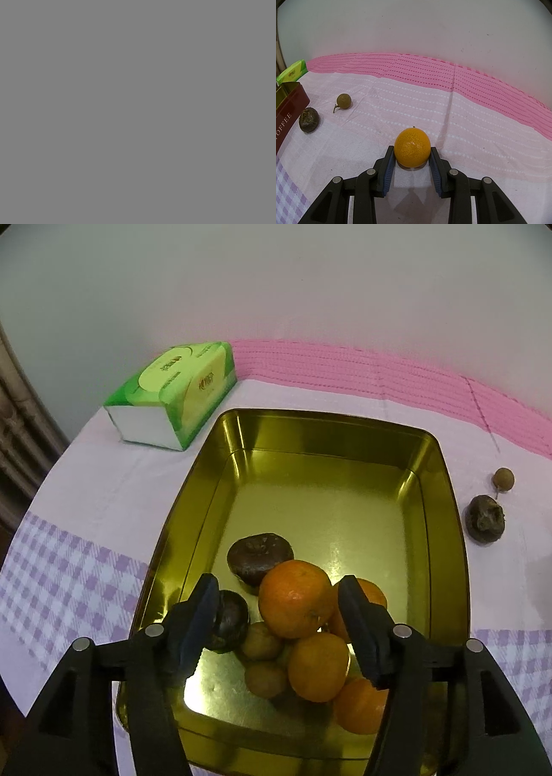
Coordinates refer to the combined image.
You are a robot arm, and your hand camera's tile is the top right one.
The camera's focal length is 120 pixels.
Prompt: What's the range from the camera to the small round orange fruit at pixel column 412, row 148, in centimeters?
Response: around 9.8 centimeters

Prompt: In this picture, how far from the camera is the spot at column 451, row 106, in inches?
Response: around 7.0 inches

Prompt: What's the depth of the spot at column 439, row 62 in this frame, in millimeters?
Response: around 293 millimeters

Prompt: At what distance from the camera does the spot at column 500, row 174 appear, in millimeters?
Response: around 101 millimeters

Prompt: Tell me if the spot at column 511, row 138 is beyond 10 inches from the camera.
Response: no

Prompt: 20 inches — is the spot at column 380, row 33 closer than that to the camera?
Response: yes

